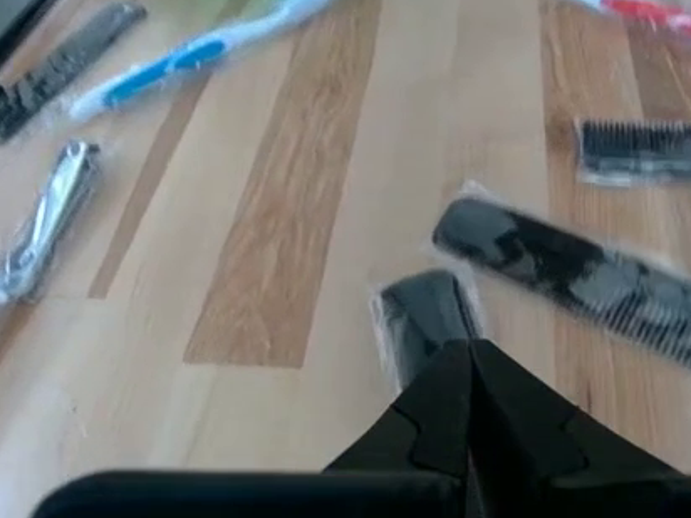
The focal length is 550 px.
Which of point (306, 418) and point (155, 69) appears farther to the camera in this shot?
point (155, 69)

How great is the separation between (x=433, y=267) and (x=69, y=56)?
0.899 feet

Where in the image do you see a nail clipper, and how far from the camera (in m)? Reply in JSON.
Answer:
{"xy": [56, 217], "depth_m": 0.261}

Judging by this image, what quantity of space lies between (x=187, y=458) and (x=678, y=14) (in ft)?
0.99

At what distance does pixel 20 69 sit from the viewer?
1.170 ft

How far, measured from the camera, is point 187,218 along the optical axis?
0.827 ft

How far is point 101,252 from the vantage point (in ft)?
0.82

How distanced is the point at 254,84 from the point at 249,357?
16.2 centimetres

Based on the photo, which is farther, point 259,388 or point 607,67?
point 607,67

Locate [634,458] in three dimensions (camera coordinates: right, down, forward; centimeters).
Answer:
(3.2, 2.2, 5.7)

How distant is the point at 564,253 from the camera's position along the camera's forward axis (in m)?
0.20

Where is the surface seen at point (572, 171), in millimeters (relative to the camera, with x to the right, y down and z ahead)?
(96, -37, 219)

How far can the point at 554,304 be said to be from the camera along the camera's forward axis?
0.612 feet

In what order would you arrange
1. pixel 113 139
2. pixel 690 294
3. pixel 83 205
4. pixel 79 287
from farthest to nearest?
pixel 113 139, pixel 83 205, pixel 79 287, pixel 690 294

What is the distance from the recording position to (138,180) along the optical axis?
27.4cm

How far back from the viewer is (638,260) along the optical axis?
0.19m

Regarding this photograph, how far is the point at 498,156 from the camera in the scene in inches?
9.19

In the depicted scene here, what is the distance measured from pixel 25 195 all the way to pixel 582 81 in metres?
0.27
